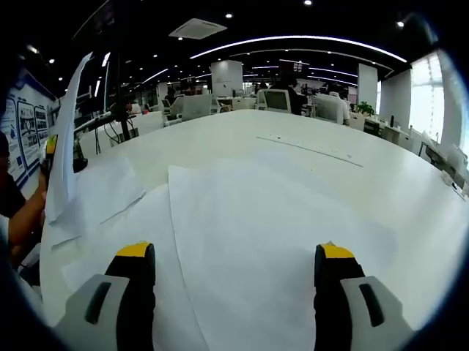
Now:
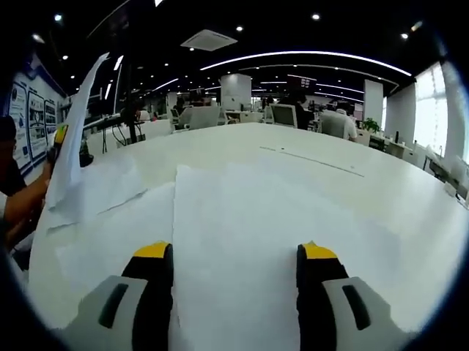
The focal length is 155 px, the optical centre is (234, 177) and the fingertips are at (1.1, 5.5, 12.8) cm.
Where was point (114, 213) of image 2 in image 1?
[115, 222]
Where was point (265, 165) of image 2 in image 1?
[262, 159]
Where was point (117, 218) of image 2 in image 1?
[118, 227]
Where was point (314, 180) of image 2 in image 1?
[312, 174]
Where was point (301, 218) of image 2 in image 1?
[300, 214]
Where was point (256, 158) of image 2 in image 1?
[252, 151]
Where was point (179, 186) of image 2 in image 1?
[176, 188]
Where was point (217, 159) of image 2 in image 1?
[212, 155]
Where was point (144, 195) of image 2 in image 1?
[142, 200]
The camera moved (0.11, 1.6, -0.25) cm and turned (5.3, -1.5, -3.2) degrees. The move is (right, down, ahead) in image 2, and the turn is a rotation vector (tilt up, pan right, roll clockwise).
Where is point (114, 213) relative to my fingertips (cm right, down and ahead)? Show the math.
In image 1: (115, 222)
Lens distortion: too large to triangulate
Estimated depth: about 15.1 cm
Right of the camera: about -15.5 cm
Down from the camera: about 4.6 cm
Offset = (right, down, depth) - fingertips = (-15.5, 4.6, 15.1) - (1.1, 5.5, 12.8) = (-16.6, -0.9, 2.3) cm
Would closing now pinch that exact spot? no
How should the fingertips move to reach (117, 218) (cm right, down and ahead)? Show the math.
In image 1: (118, 227)
Lens distortion: noticeable, but triangulation still works here
Corrected for the turn = (118, 227) rotated by (-5.3, 1.5, 3.2) degrees = (118, 236)
Parallax in y = 236 - 218 = 18 px
Pixels from centre = 236 - 177 = 59 px
Depth = (focal length * move down - pixels from centre * move ahead) / parallax = (155 * 1.6 - 59 * (-0.25)) / 18 = (248 - (-14.75)) / 18 = 262.75 / 18 = 14.6 cm
Right of the camera: about -14.6 cm
Down from the camera: about 5.1 cm
Offset = (right, down, depth) - fingertips = (-14.6, 5.1, 14.6) - (1.1, 5.5, 12.8) = (-15.7, -0.4, 1.8) cm
Would closing now pinch that exact spot? no
